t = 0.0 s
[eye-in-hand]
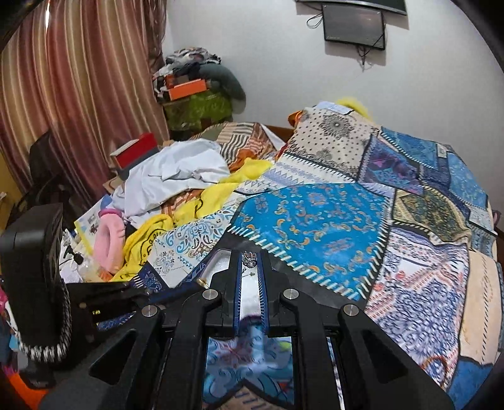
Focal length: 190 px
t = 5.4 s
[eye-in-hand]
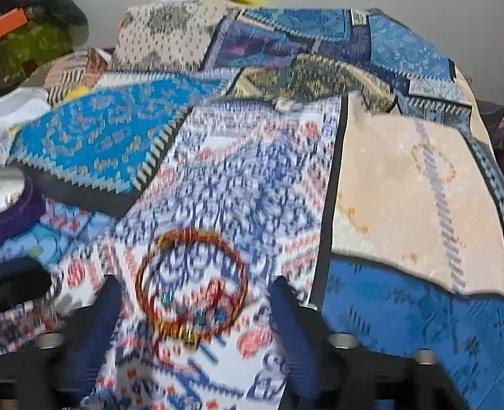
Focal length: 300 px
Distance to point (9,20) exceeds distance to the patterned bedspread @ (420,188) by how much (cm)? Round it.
approximately 64 cm

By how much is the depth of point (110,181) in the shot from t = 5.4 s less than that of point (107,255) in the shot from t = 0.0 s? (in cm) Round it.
24 cm

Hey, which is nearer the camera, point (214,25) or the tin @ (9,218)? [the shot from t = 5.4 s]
the tin @ (9,218)

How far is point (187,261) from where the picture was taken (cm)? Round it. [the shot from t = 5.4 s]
approximately 16 cm

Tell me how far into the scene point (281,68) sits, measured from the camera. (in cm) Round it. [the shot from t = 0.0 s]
approximately 115 cm

